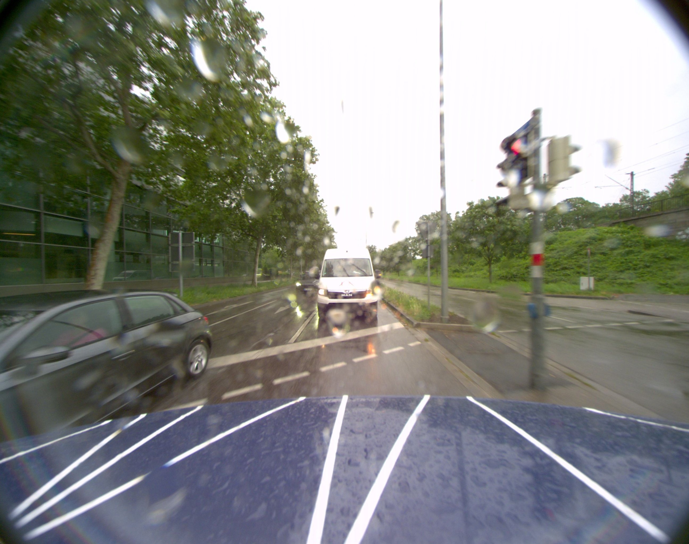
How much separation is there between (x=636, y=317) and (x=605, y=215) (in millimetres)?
65186

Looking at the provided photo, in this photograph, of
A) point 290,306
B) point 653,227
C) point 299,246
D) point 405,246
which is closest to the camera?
point 290,306

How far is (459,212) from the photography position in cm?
2476

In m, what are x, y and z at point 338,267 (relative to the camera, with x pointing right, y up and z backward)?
(-0.31, 0.31, -9.74)

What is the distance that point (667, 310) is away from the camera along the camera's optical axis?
35.2 ft

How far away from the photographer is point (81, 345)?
2.46m

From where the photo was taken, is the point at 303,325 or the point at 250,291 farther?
the point at 250,291

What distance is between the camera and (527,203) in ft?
10.3

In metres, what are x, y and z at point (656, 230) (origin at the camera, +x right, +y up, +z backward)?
(27.29, 3.83, -21.22)

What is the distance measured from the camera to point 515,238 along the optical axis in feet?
74.5

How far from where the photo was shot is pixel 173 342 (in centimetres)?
320

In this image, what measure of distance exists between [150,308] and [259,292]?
17784mm

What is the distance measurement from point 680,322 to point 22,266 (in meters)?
75.1

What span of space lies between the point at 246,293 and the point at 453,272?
3463cm

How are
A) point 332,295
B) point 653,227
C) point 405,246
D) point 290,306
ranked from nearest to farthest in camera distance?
point 332,295, point 290,306, point 653,227, point 405,246

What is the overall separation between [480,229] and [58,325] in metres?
25.1

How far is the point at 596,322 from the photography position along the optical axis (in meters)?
7.88

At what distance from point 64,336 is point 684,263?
32.1 meters

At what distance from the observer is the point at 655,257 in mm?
18756

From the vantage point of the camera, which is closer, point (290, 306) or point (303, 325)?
point (303, 325)

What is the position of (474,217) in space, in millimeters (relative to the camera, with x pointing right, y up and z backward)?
(12461, 5499, -23360)

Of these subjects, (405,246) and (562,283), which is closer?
(562,283)

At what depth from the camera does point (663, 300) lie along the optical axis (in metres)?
13.3
